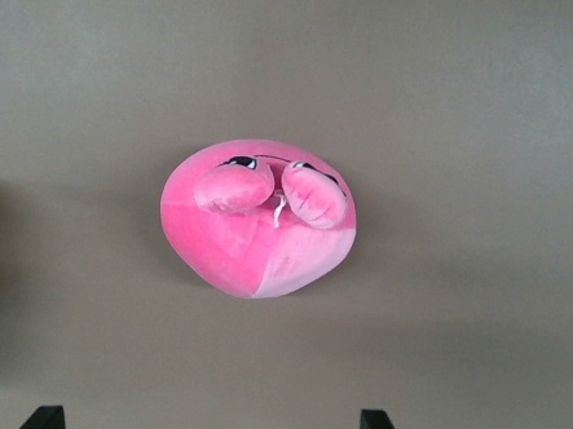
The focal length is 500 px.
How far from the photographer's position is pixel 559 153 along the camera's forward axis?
1.788 feet

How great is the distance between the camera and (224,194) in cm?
34.6

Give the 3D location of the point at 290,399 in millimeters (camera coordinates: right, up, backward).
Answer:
(4, -221, -586)

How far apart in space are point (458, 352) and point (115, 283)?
0.40m

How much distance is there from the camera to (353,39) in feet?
1.70

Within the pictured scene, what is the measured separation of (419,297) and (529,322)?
12.9cm

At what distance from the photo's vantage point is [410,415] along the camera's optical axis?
0.59 meters

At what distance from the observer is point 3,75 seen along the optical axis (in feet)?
1.68

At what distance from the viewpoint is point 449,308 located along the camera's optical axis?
0.57m

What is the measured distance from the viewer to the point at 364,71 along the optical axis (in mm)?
524

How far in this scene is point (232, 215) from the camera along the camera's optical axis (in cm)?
39.8

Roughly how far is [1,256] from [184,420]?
0.29 meters

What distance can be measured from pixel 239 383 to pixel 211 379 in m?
0.03

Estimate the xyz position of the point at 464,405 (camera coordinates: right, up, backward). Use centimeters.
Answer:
(21.0, -22.6, -59.3)

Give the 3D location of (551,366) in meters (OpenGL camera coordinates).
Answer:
(0.305, -0.176, -0.587)

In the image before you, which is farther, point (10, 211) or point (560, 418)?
point (560, 418)

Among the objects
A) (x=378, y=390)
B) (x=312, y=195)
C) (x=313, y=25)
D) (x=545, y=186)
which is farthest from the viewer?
(x=378, y=390)

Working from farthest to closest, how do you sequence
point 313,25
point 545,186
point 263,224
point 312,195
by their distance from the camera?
point 545,186 → point 313,25 → point 263,224 → point 312,195

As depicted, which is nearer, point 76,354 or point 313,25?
point 313,25

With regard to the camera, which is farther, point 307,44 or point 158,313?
point 158,313

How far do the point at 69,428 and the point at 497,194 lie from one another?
56.9 cm

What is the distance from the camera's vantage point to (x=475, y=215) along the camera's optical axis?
55.4 cm

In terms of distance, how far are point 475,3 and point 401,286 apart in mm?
299
